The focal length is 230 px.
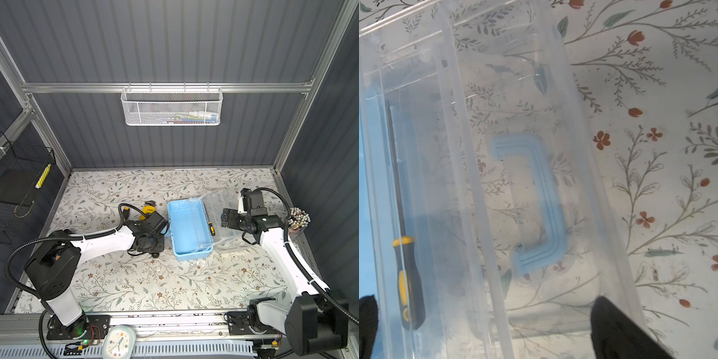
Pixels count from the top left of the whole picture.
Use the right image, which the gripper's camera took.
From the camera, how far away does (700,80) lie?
257mm

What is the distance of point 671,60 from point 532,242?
21.4 cm

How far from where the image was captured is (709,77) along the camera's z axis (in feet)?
0.84

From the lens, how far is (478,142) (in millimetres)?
253

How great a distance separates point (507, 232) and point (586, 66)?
0.600 feet

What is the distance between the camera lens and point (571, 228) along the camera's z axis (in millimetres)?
239

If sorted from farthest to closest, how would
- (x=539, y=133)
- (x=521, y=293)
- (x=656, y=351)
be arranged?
(x=539, y=133), (x=521, y=293), (x=656, y=351)

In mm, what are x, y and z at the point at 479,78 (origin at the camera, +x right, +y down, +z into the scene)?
(-71, -111, 263)

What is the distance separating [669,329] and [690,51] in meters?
0.24

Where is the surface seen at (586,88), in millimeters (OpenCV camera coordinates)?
(46, -89, 258)

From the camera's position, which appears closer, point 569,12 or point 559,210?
point 559,210

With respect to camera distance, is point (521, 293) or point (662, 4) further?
point (662, 4)

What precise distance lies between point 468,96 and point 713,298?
0.947 ft

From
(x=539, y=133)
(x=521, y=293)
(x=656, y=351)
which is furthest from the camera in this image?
(x=539, y=133)

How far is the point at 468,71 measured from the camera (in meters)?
0.26

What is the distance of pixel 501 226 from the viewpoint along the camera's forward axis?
24.0cm

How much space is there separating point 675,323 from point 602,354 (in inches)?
6.61

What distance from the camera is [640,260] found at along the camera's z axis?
23.5cm

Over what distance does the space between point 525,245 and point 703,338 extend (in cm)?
15.7

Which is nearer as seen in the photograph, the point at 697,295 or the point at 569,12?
the point at 697,295

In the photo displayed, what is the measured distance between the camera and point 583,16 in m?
0.27

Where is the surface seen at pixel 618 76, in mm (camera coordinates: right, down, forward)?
(76, -98, 259)

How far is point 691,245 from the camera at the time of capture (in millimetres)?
237
